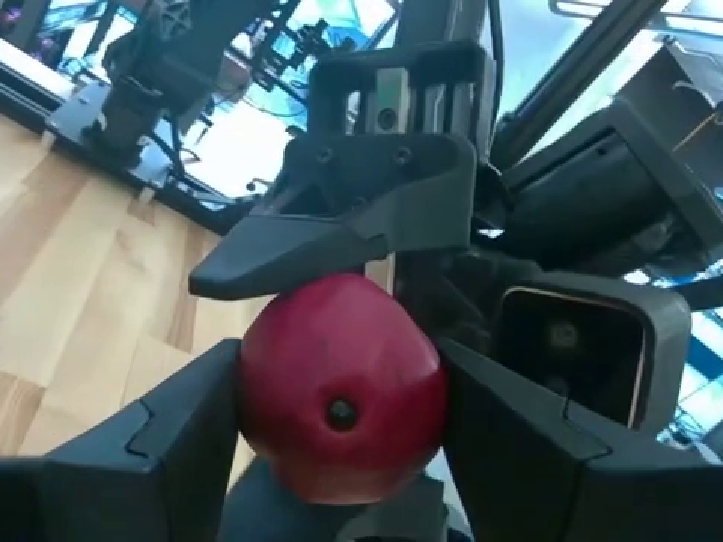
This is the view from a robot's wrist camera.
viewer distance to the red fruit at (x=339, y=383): 8.8 cm
